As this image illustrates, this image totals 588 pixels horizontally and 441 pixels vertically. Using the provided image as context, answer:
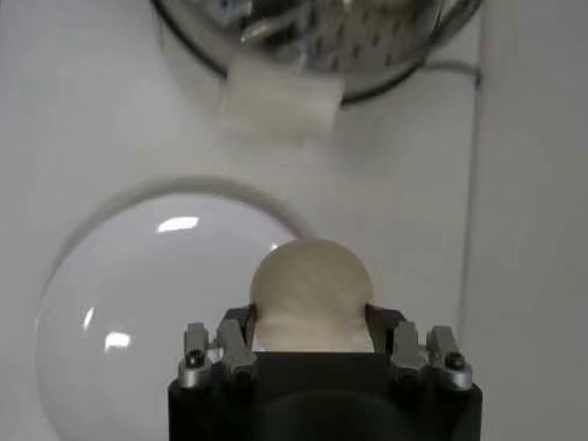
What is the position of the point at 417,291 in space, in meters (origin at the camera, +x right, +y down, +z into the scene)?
(0.157, 0.091, 0.499)

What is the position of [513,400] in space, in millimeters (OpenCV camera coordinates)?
(231, 190, 409)

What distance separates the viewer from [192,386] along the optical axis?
0.141 metres

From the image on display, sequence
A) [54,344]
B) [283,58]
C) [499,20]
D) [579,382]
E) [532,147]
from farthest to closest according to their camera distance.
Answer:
[499,20] > [532,147] > [54,344] > [579,382] > [283,58]

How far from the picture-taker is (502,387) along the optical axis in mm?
426

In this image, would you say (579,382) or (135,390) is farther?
(135,390)

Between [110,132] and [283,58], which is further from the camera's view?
[110,132]

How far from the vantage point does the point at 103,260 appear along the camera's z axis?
40.8 centimetres

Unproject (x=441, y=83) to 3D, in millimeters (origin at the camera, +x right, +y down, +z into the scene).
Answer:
(197, -184, 525)

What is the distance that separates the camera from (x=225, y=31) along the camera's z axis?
26.1cm

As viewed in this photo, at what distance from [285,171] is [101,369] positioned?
0.295m

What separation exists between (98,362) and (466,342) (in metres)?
0.433

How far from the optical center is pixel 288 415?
12.6cm

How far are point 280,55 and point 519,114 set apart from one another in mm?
338

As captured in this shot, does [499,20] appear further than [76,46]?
Yes

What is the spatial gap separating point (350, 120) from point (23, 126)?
1.207 feet

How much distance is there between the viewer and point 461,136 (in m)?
0.526

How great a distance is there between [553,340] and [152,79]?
0.499 meters

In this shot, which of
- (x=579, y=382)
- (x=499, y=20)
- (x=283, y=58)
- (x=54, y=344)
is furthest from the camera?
(x=499, y=20)

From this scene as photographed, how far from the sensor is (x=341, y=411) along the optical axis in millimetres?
128

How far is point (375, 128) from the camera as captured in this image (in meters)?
0.500

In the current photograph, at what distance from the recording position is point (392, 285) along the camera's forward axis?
0.492 m

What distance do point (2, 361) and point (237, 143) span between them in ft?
1.096
